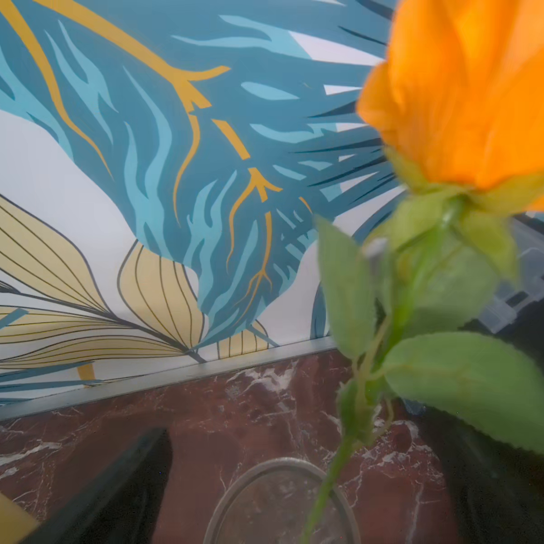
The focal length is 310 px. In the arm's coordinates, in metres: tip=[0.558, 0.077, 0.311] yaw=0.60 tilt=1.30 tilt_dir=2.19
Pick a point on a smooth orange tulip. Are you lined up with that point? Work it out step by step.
Smooth orange tulip: at (503, 85)
Where the gripper would land, going straight down: (319, 518)
Error right in the image ≈ 0.053 m
Error up in the image ≈ 0.044 m
Image right, in the arm's axes = (cos(yaw), sin(yaw)) = (cos(0.60), sin(0.60)) = (0.825, 0.565)
Image up, in the arm's axes = (-sin(yaw), cos(yaw)) = (-0.565, 0.825)
Move = error right * image right + error up * image up = 0.053 * (0.825, 0.565) + 0.044 * (-0.565, 0.825) = (0.019, 0.066) m
Goal = tip + move = (0.558, 0.077) + (0.019, 0.066) = (0.577, 0.143) m
Length of the move = sqrt(0.019^2 + 0.066^2) = 0.069 m
Lined up (within 0.02 m)? 0.069 >= 0.02, so no
